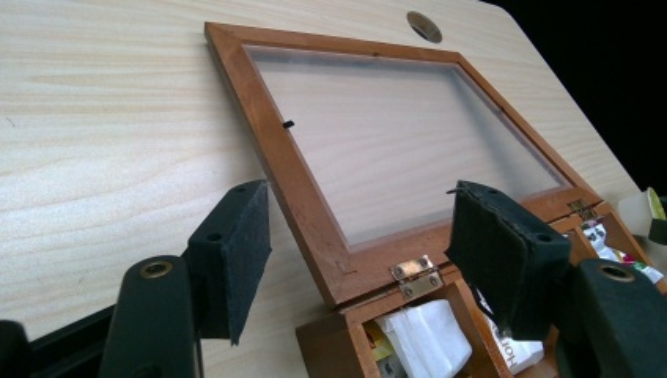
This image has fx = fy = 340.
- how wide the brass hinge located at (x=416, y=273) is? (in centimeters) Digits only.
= 1.5
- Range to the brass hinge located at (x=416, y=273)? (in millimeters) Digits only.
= 152
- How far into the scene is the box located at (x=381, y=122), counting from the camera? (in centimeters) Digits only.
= 27.1
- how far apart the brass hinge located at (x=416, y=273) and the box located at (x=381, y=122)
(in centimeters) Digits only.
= 15.0
